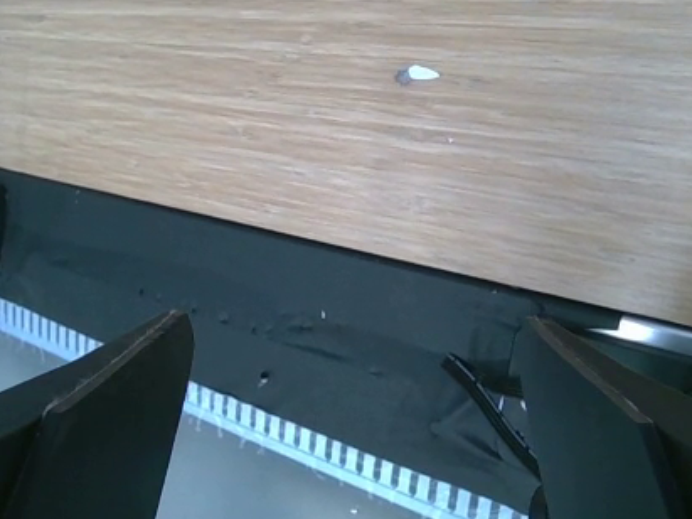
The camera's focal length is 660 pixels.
In this image, the depth of the point at 435,91 is roughly 316 millimeters.
Measured from the camera, the farther of the point at 9,103 and the point at 527,470 is the point at 9,103.
The camera is separated from the point at 415,2 by 316 millimeters.
In this image, the depth of the point at 196,379 is roughly 423 millimeters.
Relative to the camera, the point at 68,235 sits at a depth of 477 millimeters.
The image puts the point at 548,233 at a depth of 296 millimeters.
The Euclidean distance from the point at 548,233 to the point at 435,91 measures 87 millimeters.
The distance separating the point at 415,2 and the point at 196,379 is roughly 262 millimeters.
